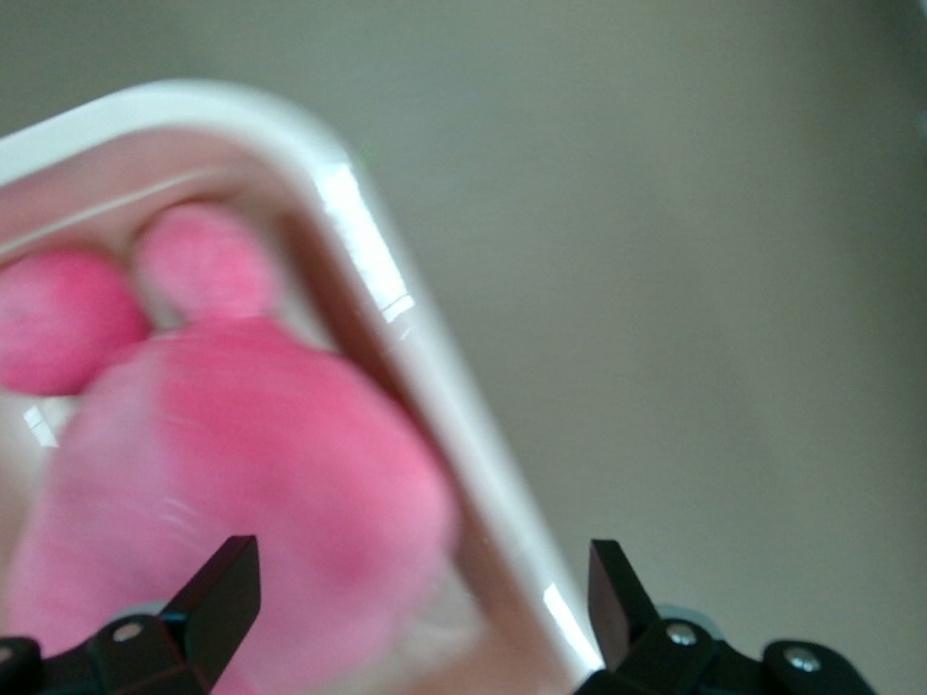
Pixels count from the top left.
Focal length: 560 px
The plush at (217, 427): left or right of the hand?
Left

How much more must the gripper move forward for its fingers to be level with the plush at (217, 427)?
~1.6 in

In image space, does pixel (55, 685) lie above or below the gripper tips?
Below

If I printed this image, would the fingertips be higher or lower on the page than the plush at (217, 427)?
Lower

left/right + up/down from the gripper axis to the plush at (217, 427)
Left 3.1 in, up 1.1 in

